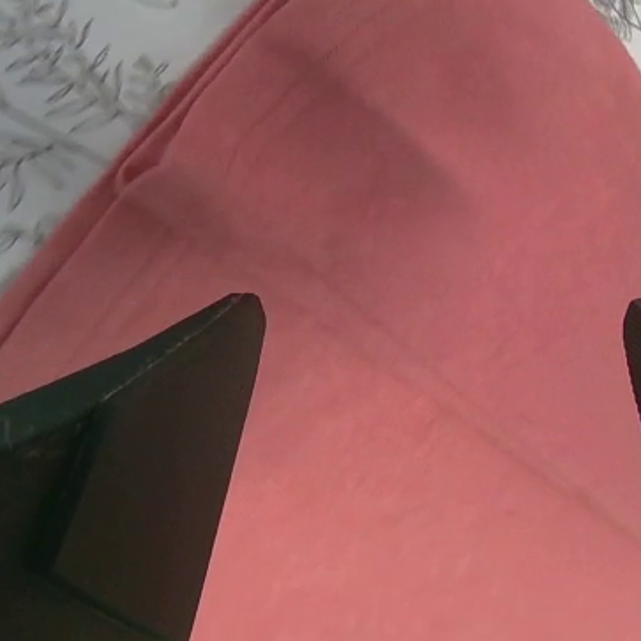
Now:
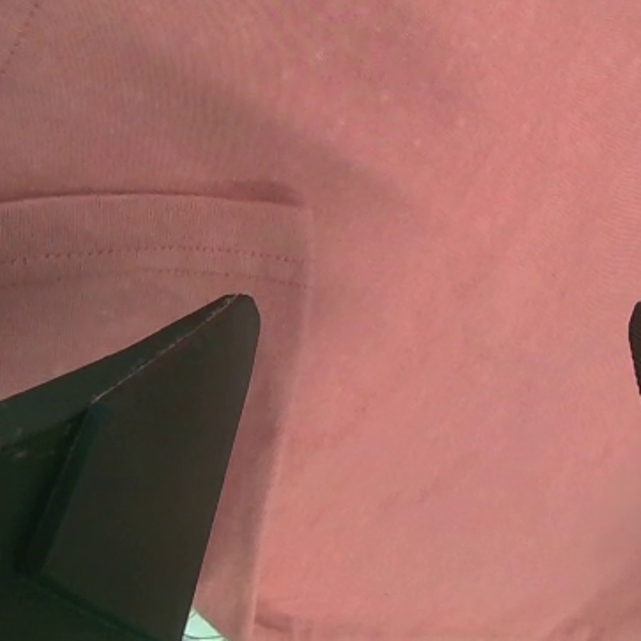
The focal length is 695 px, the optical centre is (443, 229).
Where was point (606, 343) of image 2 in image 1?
out of view
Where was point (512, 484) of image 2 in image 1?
out of view
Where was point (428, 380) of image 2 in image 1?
out of view
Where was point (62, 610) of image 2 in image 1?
on the gripper
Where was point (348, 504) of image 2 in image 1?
out of view
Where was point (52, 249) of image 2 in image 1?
out of view
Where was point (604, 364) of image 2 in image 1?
out of view
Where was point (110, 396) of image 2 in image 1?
on the gripper
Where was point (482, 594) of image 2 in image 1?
out of view
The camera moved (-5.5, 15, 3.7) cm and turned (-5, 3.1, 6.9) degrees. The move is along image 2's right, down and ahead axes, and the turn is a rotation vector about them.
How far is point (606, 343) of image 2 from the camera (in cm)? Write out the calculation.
Match in image 1: out of view, so can't triangulate
Depth: about 27.5 cm
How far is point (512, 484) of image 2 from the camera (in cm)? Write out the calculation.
Match in image 1: out of view, so can't triangulate
Depth: about 28.1 cm
